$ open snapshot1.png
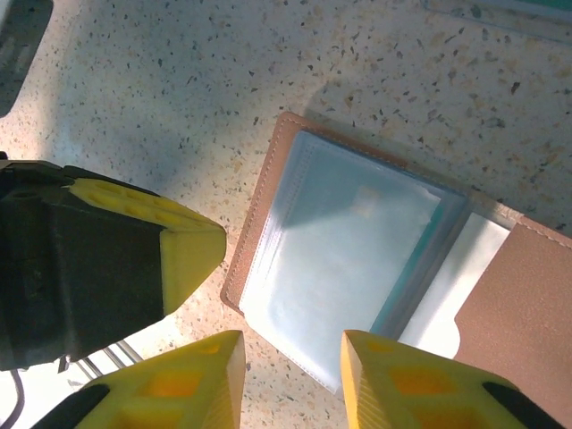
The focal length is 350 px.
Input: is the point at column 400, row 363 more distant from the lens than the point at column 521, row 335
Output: No
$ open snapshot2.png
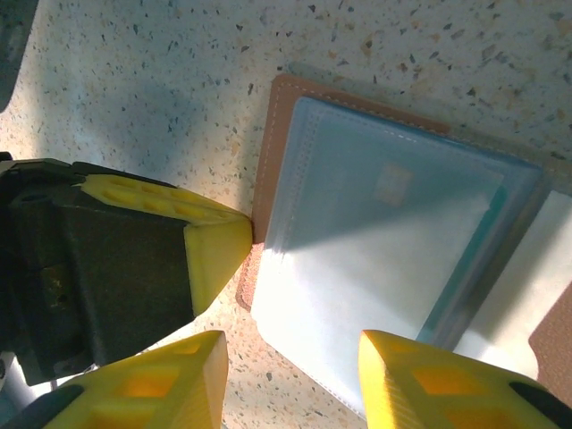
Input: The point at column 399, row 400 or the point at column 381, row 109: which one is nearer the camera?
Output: point at column 399, row 400
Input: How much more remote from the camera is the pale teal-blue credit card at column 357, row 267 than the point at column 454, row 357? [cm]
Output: 3.8
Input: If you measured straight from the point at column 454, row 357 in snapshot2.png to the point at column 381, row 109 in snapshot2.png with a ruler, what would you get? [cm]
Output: 7.1
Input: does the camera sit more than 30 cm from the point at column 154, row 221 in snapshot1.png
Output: No
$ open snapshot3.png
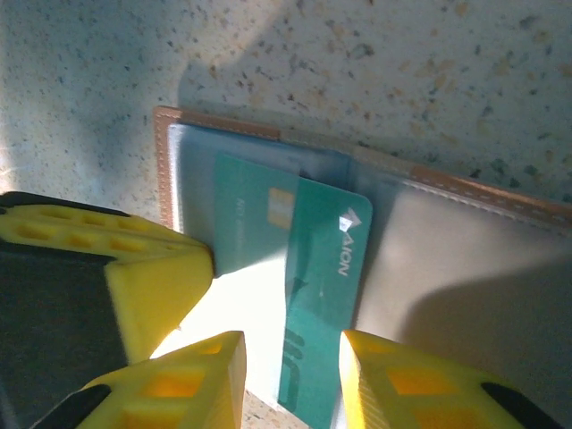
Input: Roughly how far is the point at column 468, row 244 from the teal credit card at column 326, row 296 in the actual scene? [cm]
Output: 4.2
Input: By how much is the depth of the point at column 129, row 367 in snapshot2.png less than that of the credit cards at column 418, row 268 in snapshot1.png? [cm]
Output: 5.6
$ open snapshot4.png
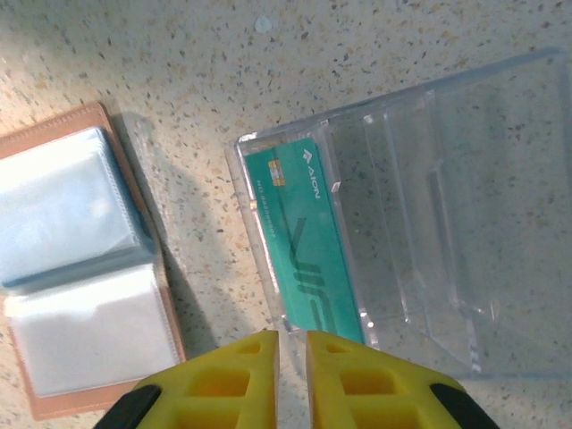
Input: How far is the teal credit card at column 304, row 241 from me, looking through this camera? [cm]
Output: 14.3
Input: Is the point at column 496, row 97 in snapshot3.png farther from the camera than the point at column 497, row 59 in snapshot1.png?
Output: No
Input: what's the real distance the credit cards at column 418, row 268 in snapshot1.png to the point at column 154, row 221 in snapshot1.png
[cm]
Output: 9.7
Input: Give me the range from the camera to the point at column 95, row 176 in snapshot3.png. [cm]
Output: 18.8
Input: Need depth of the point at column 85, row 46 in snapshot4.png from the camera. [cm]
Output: 17.2
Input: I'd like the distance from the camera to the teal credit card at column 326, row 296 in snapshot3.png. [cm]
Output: 10.5
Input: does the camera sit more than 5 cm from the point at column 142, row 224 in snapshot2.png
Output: Yes
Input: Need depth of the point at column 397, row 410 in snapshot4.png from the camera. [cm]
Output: 5.7
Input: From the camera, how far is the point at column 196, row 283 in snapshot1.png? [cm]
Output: 14.0
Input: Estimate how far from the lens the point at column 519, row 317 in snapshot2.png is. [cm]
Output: 9.1
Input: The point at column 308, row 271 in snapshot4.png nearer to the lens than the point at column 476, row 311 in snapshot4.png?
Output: Yes
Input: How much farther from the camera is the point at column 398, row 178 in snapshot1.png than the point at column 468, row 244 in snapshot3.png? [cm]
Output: 4.1
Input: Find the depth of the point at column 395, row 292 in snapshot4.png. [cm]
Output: 17.9
